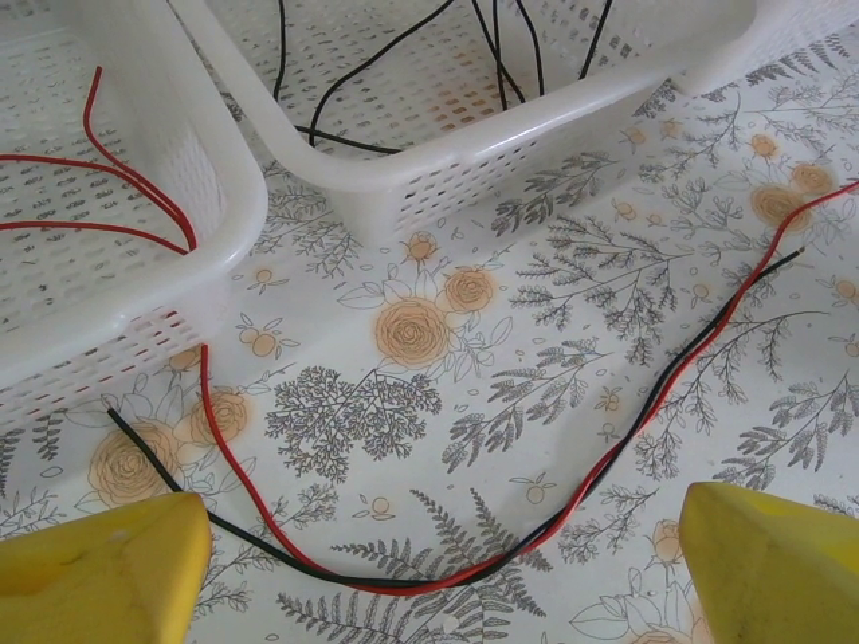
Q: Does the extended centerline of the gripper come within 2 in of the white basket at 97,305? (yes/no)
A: no
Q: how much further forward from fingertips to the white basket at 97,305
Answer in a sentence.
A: Projected onto the approach axis, the distance from the fingertips to the white basket at 97,305 comes to 0.077 m.
